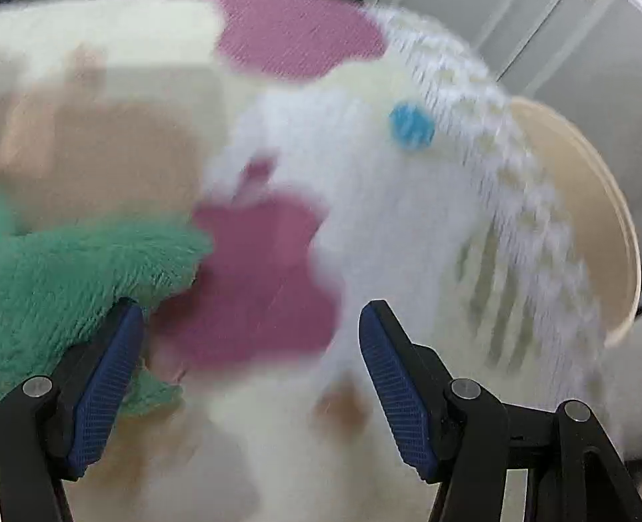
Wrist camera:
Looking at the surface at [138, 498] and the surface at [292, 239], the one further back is the surface at [292, 239].
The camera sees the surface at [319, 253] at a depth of 164 mm.
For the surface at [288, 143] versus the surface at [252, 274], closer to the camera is the surface at [252, 274].
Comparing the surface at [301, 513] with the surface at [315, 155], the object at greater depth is the surface at [315, 155].
